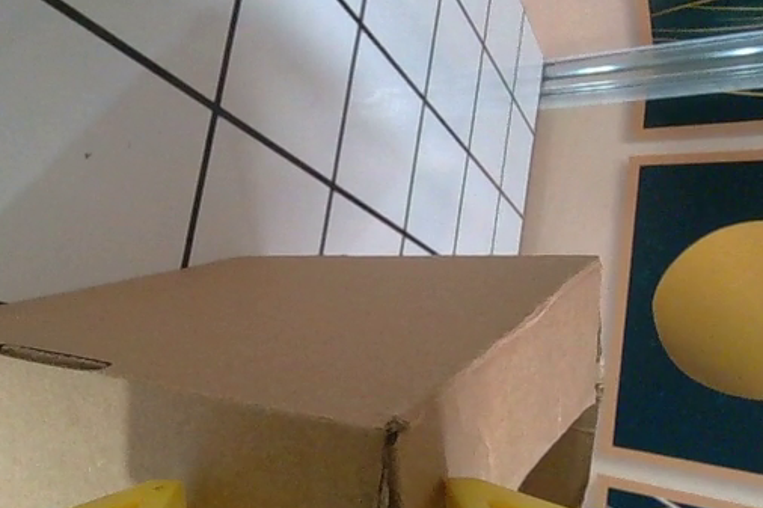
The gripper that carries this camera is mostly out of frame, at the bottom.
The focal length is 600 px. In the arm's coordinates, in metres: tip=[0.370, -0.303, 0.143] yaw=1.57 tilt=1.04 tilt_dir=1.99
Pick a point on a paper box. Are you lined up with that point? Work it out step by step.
Paper box: pixel (272, 362)
Going straight down, the gripper lands at: (307, 506)
Offset right in the picture ≈ 0.013 m, after correcting for the viewing angle (in raw pixels, the point is left of the landing spot)
Offset up in the picture ≈ 0.019 m
Picture right, in the arm's axes = (cos(yaw), sin(yaw)) = (cos(1.57), sin(1.57)) = (0.001, 1.000)
Picture up, in the arm's axes = (-sin(yaw), cos(yaw)) = (-1.000, 0.001)
Move = offset right × picture right + offset up × picture up = 0.013 × (0.001, 1.000) + 0.019 × (-1.000, 0.001) = (-0.019, 0.013) m
New position = tip + move = (0.370, -0.303) + (-0.019, 0.013) = (0.351, -0.290) m
Distance to move = √((-0.019)² + 0.013²) = 0.023 m
Lined up (within 0.02 m)? 0.023 ≥ 0.02, so no
